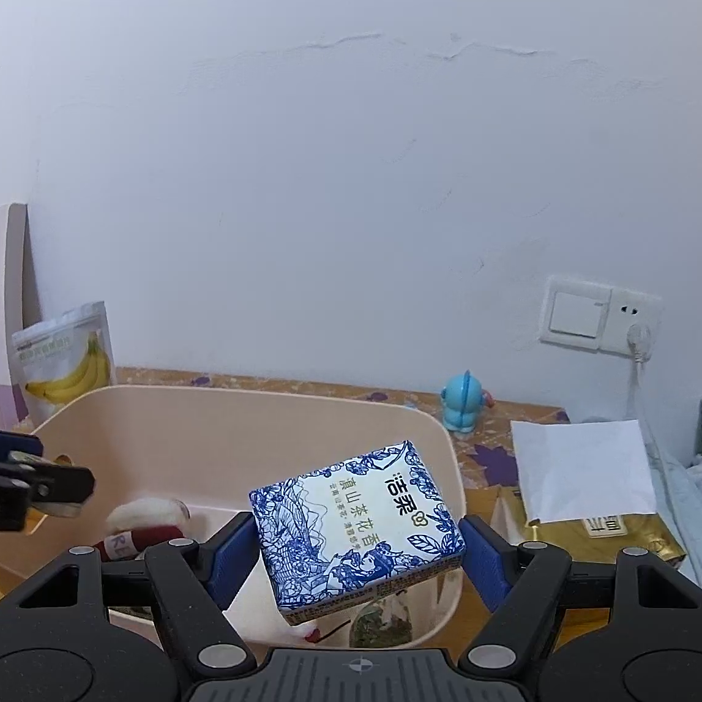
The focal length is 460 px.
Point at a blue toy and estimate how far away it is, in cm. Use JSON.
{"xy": [464, 397], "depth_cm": 49.4}
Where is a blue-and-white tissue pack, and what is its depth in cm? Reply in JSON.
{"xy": [365, 527], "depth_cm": 12.6}
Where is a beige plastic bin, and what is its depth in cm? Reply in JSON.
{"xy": [202, 447], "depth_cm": 36.1}
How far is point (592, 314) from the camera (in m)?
0.53
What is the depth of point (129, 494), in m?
0.38
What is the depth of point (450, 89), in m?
0.42
